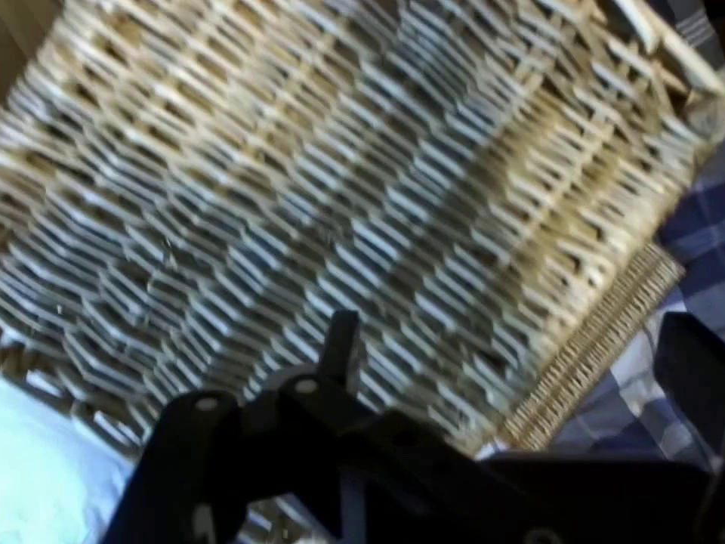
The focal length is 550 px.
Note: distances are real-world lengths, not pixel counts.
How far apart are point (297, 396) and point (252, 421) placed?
0.011 m

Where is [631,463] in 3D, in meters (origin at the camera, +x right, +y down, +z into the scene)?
(0.046, 0.033, 0.092)

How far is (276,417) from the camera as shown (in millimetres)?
113

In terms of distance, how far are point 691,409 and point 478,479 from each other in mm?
86

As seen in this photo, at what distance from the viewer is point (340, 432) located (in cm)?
9.5

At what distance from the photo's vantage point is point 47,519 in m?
0.706

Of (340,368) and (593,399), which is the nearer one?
(340,368)

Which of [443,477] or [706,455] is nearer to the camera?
[443,477]

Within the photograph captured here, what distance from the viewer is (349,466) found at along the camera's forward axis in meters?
0.093

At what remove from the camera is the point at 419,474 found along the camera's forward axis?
83mm

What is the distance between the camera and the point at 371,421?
0.097 meters

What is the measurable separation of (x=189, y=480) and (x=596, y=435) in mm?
914

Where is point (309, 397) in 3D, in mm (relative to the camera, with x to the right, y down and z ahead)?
(-11, 25, 112)

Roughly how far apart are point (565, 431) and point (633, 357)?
16.0 centimetres

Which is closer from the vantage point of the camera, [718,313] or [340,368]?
[340,368]

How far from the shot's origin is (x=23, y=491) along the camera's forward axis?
0.692 meters

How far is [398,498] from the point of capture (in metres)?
0.083
